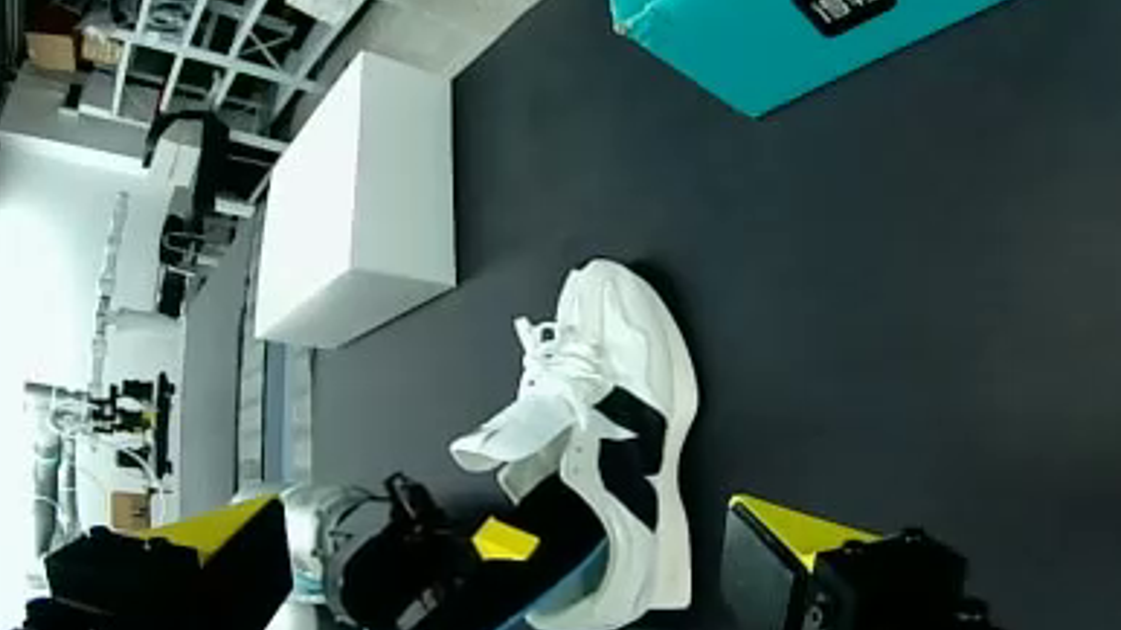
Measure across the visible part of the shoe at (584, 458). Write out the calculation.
Physical span: about 15.2 cm
Edges: (509, 493), (696, 408)
Apparent span = sqrt((696 - 509)^2 + (493 - 408)^2) = 205 px
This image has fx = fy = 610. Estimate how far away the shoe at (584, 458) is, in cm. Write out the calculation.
Distance = focal length * physical span / apparent span = 610 * 15.2 / 205 = 45.2 cm
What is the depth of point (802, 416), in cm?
36.9
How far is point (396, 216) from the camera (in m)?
0.70
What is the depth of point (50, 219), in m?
3.65
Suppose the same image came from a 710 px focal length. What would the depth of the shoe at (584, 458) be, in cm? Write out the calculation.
Distance = focal length * physical span / apparent span = 710 * 15.2 / 205 = 52.6 cm
